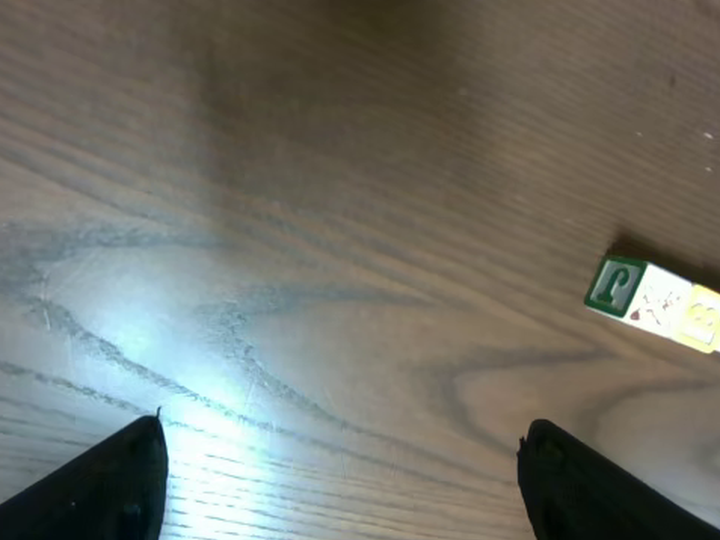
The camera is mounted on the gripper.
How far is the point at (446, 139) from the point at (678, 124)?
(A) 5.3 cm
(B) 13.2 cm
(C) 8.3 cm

B

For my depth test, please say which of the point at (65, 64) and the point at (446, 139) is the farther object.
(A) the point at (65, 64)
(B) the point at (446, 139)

B

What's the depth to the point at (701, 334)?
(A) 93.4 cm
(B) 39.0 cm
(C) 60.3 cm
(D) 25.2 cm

D

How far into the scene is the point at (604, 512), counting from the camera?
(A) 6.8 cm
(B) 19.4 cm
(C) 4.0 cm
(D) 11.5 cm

A

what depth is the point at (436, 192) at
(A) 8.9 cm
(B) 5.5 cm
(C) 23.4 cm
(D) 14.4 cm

C

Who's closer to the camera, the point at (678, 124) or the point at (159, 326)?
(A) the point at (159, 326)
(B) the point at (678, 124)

A

